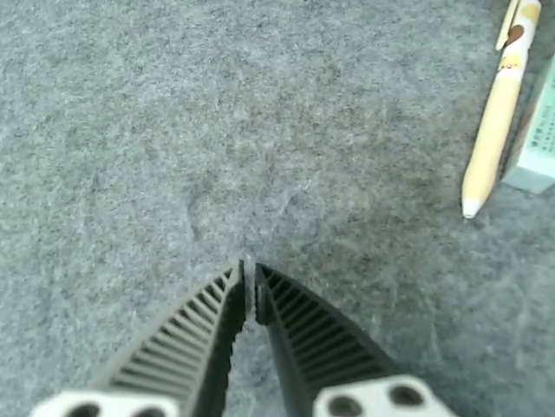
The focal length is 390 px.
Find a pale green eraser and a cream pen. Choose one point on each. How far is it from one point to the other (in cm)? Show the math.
Pale green eraser: pixel (535, 133), depth ≈ 15.5 cm
Cream pen: pixel (496, 118), depth ≈ 16.7 cm
Offset in the image plane ≈ 1.2 cm
Depth offset = 16.7 - 15.5 = 1.2 cm
Straight-line distance = sqrt(offset in the image plane^2 + depth offset^2) = sqrt(1.2^2 + 1.2^2) = 1.7 cm
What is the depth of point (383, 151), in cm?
17.8
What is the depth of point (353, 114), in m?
0.188
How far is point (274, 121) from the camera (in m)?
0.192
